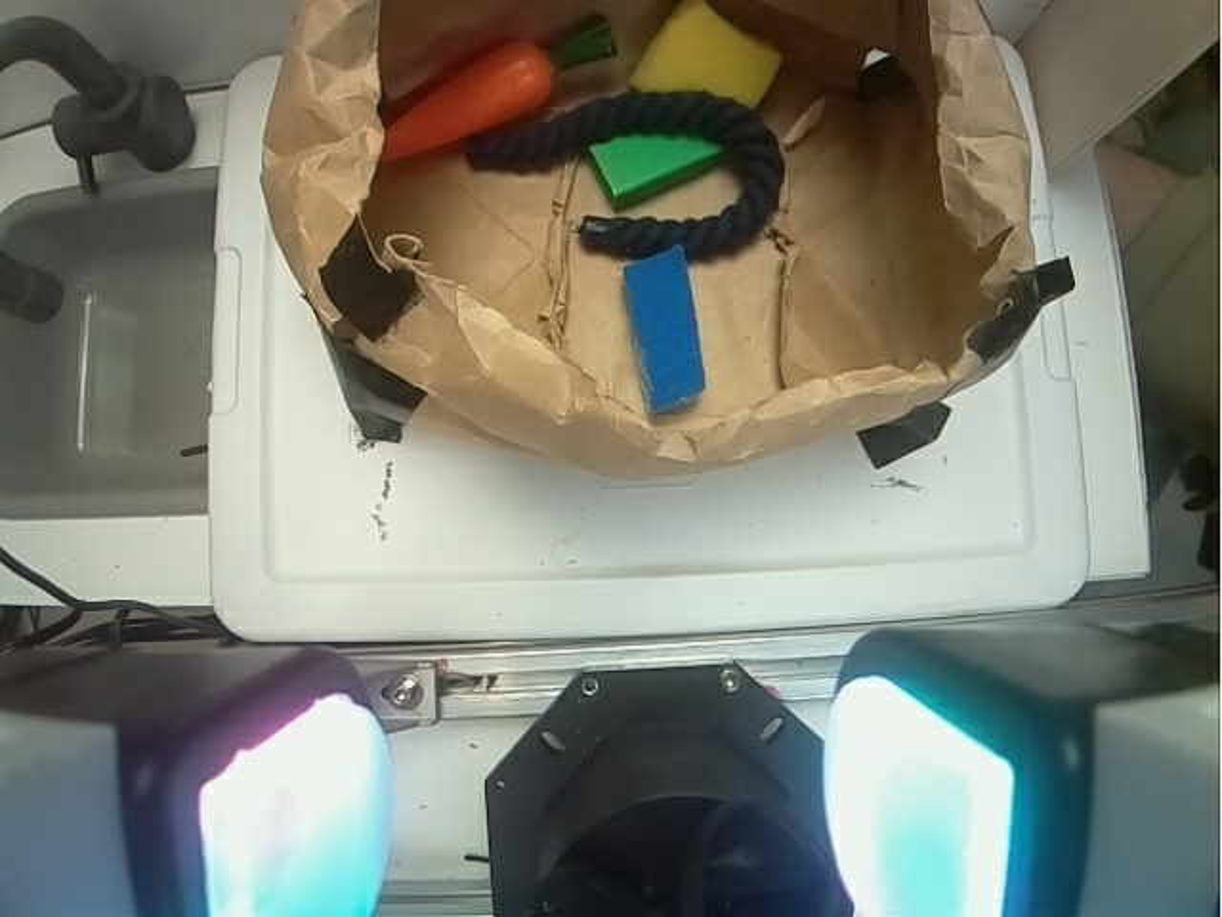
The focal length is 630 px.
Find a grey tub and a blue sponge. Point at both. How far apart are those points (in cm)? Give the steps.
Grey tub: at (96, 342), depth ≈ 33.2 cm
Blue sponge: at (663, 325), depth ≈ 27.8 cm
Offset across the image ≈ 30.6 cm
Depth offset = 33.2 − 27.8 = 5.4 cm
Distance = √(offset across the image² + depth offset²) = √(30.6² + 5.4²) = 31.1 cm
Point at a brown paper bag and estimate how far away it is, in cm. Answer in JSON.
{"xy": [459, 373], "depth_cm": 18.0}
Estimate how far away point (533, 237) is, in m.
0.301
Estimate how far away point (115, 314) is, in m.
0.332
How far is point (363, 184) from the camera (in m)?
0.188
